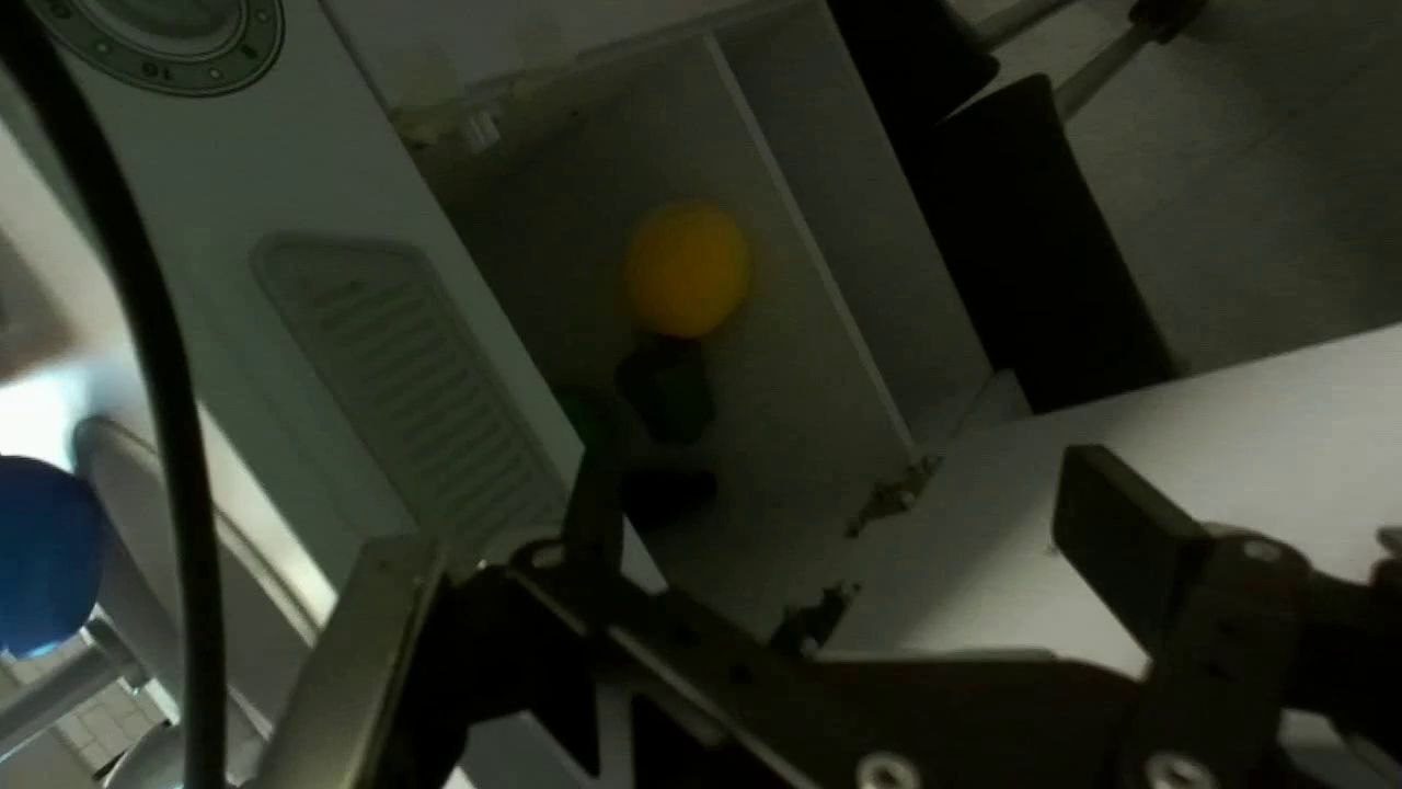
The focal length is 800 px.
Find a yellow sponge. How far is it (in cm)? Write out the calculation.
Pixel: (688, 253)
Edges: (687, 202), (687, 338)
Apparent size = 338 - 202 = 136 px
Real size: about 6.6 cm
Depth = focal length * real size / apparent size = 800 * 6.6 / 136 = 38.8 cm
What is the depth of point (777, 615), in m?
0.337
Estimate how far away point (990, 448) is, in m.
0.362
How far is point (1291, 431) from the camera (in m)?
0.251
